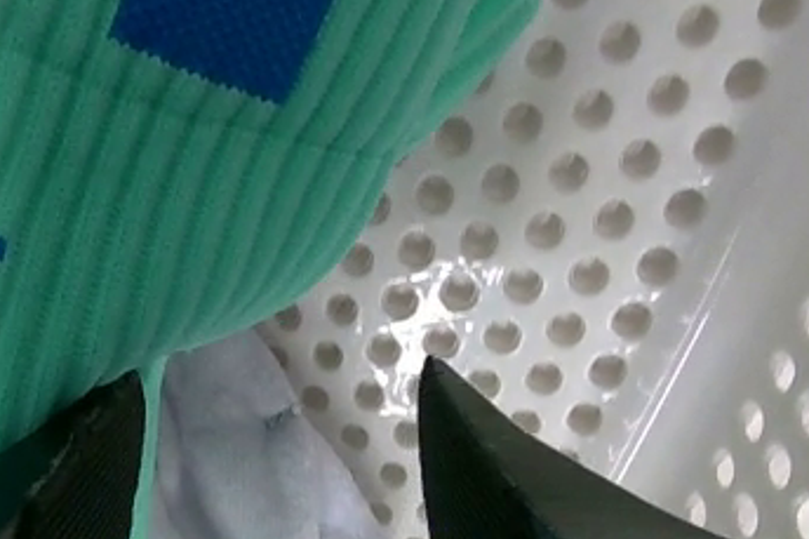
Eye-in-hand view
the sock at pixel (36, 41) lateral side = left
